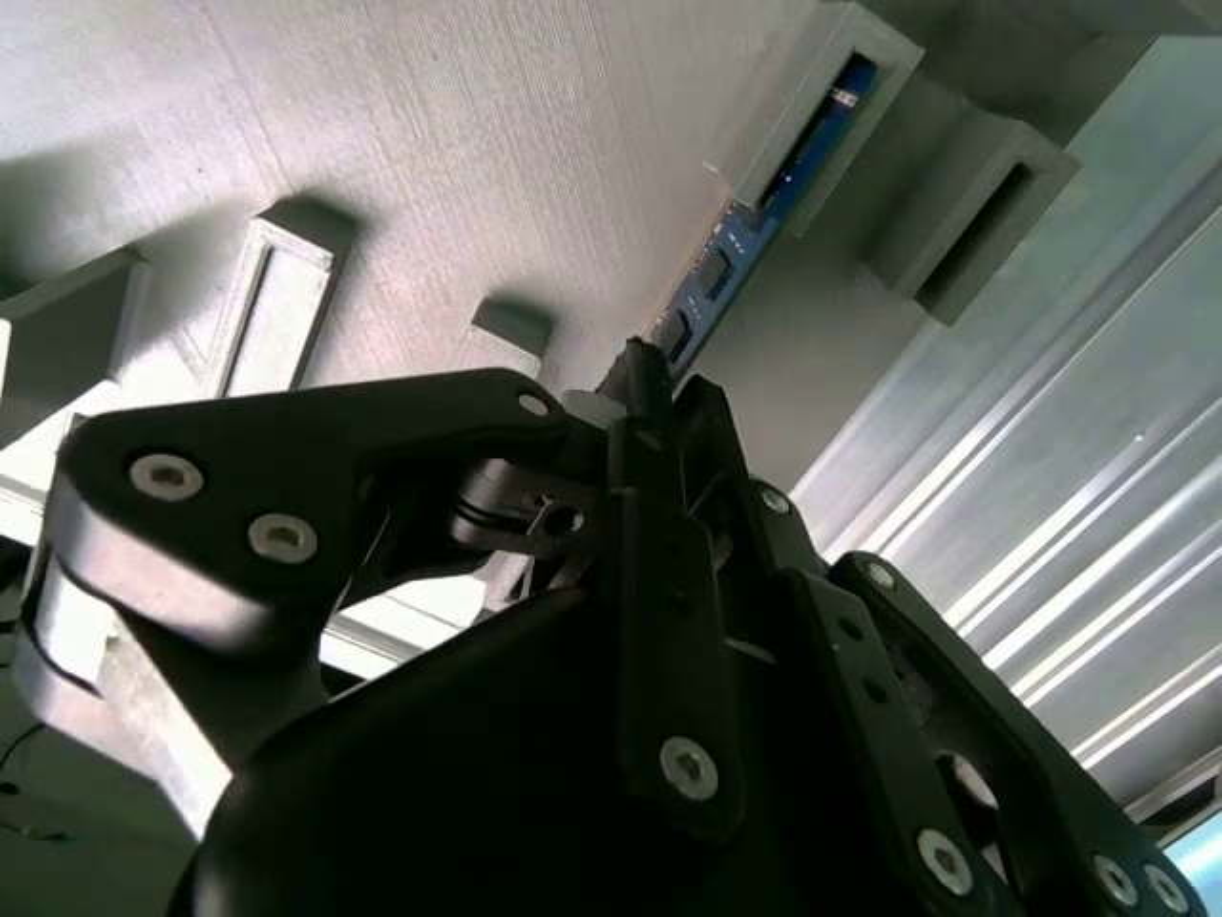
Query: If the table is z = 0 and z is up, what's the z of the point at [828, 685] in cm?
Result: 10.5
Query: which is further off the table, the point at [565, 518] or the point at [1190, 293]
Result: point at [565, 518]
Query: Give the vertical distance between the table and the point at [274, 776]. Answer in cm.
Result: 12.5
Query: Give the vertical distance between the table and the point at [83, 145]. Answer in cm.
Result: 0.0
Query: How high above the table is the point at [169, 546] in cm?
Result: 10.8
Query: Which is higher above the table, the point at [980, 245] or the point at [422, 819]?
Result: point at [422, 819]
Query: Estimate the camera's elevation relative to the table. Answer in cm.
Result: 16.3
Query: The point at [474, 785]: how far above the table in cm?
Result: 12.2
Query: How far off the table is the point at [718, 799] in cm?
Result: 12.2
